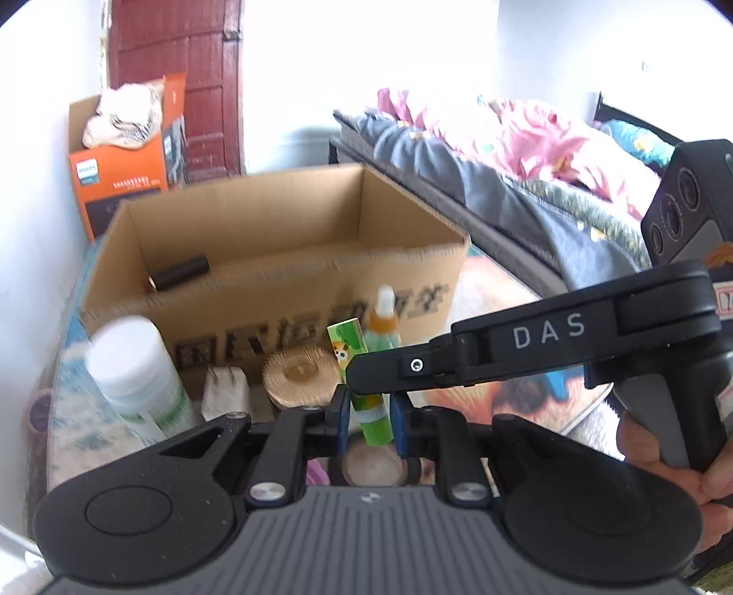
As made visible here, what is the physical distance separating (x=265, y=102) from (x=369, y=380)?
6.982 ft

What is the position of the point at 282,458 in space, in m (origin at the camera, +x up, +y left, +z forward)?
(-0.034, 0.020, 0.073)

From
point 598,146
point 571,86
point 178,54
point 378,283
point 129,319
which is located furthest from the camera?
point 571,86

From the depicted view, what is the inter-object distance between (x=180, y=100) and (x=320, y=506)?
1677 millimetres

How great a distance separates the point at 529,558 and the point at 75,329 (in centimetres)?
45.7

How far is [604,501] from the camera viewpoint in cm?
4.8

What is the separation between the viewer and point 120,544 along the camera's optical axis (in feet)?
0.119

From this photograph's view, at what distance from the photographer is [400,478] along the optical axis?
21.7 cm

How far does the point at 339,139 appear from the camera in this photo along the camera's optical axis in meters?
1.398

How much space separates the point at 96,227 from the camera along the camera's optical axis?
1066 millimetres

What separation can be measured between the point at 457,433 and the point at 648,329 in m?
0.057

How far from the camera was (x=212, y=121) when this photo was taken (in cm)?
164.6

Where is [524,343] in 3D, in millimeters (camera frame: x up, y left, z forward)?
(-8, -40, 81)

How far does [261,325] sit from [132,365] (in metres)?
0.103

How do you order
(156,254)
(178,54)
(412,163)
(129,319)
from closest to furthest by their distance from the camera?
(129,319) < (156,254) < (412,163) < (178,54)

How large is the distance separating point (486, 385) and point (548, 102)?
2.836m

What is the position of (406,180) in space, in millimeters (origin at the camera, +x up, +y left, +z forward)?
(355, -99, 864)

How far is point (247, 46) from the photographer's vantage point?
1426 millimetres

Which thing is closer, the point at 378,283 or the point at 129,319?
the point at 129,319

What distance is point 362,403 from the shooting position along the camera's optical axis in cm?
15.1

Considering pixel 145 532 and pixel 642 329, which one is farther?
pixel 642 329

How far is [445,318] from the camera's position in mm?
339

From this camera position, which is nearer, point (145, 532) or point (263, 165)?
point (145, 532)
